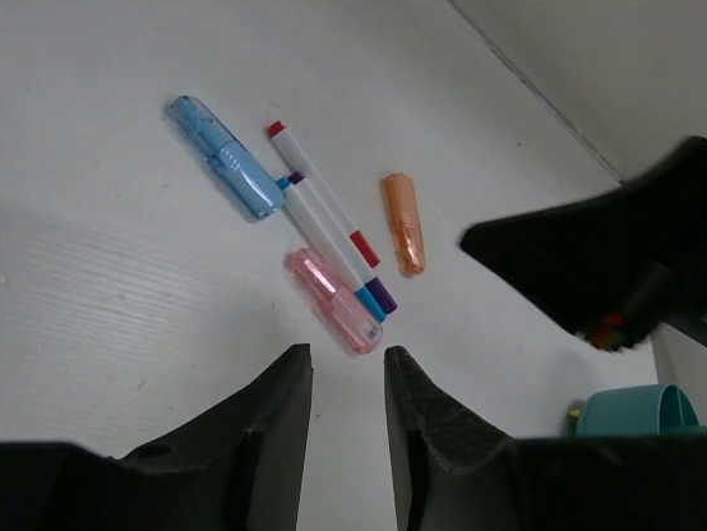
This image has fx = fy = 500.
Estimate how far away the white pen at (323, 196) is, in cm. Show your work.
Physical size ~ 12.2 cm
Endpoints: (272, 123), (373, 267)
Size in the image = sqrt((373 - 272)**2 + (267 - 123)**2) = 176 px
Distance = focal length * physical size / size in the image = 500 * 12.2 / 176 = 34.7 cm
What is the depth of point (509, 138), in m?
0.596
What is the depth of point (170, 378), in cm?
25.7
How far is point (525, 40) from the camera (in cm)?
64.8
